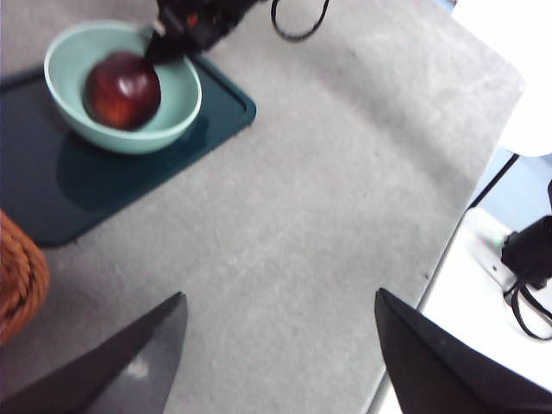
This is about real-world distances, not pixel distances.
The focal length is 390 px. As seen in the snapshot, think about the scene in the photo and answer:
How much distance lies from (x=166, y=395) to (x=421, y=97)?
23.58 inches

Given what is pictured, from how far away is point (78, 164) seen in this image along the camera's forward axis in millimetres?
336

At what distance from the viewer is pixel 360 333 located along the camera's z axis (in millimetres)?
350

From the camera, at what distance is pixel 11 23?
1.294 ft

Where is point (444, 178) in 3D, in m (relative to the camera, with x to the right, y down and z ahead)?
(0.213, -0.038, 0.518)

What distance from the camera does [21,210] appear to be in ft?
0.979

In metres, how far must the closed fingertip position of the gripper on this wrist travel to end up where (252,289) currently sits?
0.218

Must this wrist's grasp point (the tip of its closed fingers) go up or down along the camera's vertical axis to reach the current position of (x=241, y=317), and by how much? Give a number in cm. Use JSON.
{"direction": "down", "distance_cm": 6.0}

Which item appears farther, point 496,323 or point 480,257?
point 480,257

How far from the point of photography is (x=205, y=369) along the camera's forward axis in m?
0.289

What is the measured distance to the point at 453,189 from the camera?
513mm

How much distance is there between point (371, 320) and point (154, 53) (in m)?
0.309

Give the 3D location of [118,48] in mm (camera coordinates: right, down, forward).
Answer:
(-151, -146, 363)

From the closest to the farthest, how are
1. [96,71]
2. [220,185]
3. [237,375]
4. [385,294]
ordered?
1. [385,294]
2. [237,375]
3. [96,71]
4. [220,185]

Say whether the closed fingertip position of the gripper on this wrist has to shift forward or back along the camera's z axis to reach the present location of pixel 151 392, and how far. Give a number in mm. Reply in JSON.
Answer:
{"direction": "back", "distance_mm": 26}

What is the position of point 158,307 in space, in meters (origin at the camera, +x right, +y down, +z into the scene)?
(-0.035, 0.028, 0.110)

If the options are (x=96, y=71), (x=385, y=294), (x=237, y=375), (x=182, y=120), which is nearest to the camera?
(x=385, y=294)

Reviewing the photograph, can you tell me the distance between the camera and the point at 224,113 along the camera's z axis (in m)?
0.431

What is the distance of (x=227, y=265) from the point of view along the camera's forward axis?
33.9 cm

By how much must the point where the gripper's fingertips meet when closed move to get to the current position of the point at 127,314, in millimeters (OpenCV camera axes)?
(-115, 49, 167)

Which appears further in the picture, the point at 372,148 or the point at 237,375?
the point at 372,148

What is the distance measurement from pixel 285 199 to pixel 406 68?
0.376 meters

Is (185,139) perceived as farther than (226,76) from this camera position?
No

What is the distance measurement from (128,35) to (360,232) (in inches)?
11.56

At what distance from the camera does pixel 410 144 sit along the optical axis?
531 millimetres

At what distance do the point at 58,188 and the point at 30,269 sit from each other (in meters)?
0.112

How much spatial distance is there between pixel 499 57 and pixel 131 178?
0.787 metres
